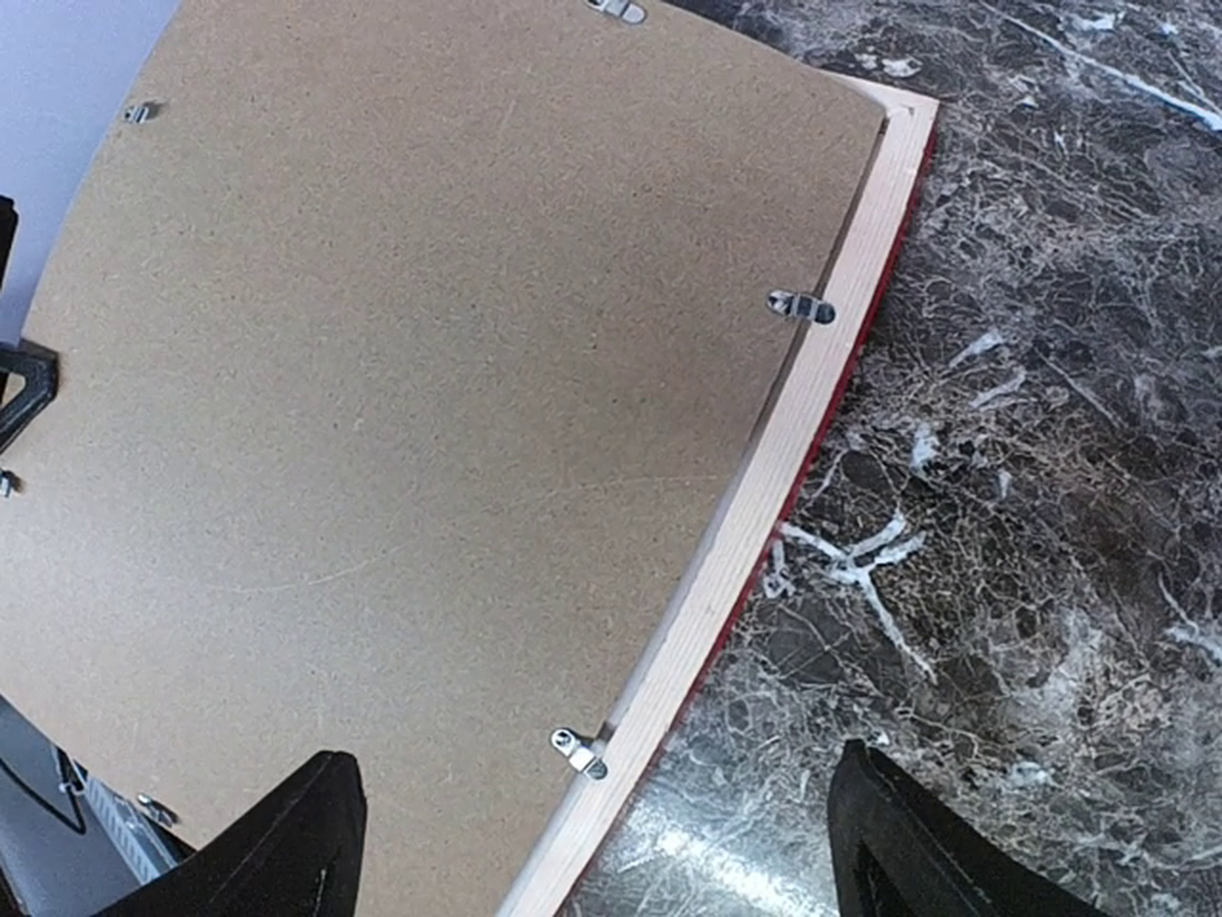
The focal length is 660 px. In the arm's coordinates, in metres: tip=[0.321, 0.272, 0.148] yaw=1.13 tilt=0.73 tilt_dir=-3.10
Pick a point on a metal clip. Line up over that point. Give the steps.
Metal clip: pixel (575, 746)
Going straight down, the gripper lands at: (746, 675)
Gap right in the image ≈ -0.061 m
Gap up in the image ≈ -0.027 m
Image right, in the arm's axes = (cos(yaw), sin(yaw)) = (cos(1.13), sin(1.13)) = (0.427, 0.904)
Image up, in the arm's axes = (-sin(yaw), cos(yaw)) = (-0.904, 0.427)
Move = gap right × image right + gap up × image up = -0.061 × (0.427, 0.904) + (-0.027) × (-0.904, 0.427) = (-0.002, -0.067) m
Goal = tip + move = (0.321, 0.272) + (-0.002, -0.067) = (0.319, 0.205) m
Length of the move = √((-0.002)² + (-0.067)²) = 0.067 m
Lined up before the move (within 0.02 m)? 0.067 ≥ 0.02, so no
